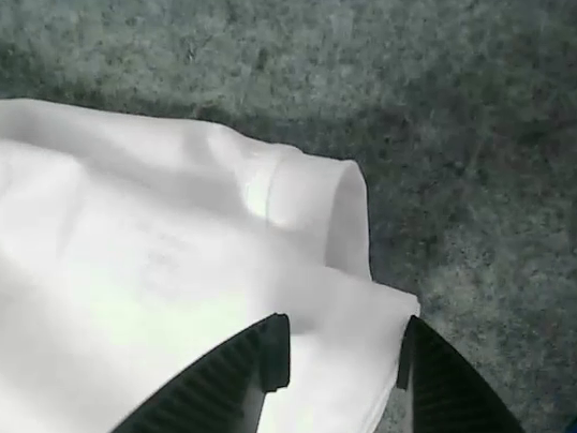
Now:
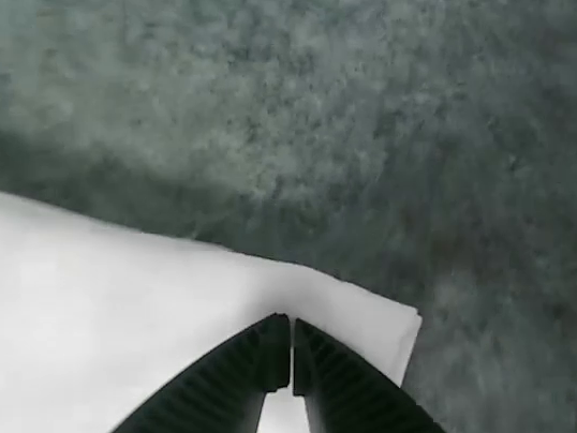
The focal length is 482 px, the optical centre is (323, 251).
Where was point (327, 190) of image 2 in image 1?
[306, 54]
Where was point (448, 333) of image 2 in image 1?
[437, 175]
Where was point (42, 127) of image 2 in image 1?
[54, 37]
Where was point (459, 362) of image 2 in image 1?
[451, 202]
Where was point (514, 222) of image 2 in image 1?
[481, 57]
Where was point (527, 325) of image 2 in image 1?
[509, 155]
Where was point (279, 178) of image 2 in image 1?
[262, 50]
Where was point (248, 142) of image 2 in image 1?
[230, 20]
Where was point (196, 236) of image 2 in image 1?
[198, 116]
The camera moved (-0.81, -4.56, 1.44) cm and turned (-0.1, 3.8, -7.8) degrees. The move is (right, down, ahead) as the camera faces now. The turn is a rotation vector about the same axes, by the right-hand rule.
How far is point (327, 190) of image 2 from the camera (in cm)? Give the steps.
Match in image 1: (306, 54)
Lens distortion: small
With the camera's turn undone = (306, 54) rotated by (0.1, -3.8, 7.8) degrees = (301, 50)
Shift in y = 50 − 190 = -140 px
Pixels from centre = 50 − 251 = -201 px
Depth = (focal length × move down − pixels from centre × move ahead) / shift = (482 × (-4.56) − (-201) × 1.44) / (-140) = (-2197.92 − (-289.44)) / (-140) = -1908.48 / (-140) = 13.6 cm
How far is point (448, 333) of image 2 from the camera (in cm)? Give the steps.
Match in image 1: (437, 175)
Lens distortion: small
With the camera's turn undone = (437, 175) rotated by (0.1, -3.8, 7.8) degrees = (413, 189)
Shift in y = 189 − 333 = -144 px
Pixels from centre = 189 − 251 = -62 px
Depth = (focal length × move down − pixels from centre × move ahead) / shift = (482 × (-4.56) − (-62) × 1.44) / (-144) = (-2197.92 − (-89.28)) / (-144) = -2108.64 / (-144) = 14.6 cm
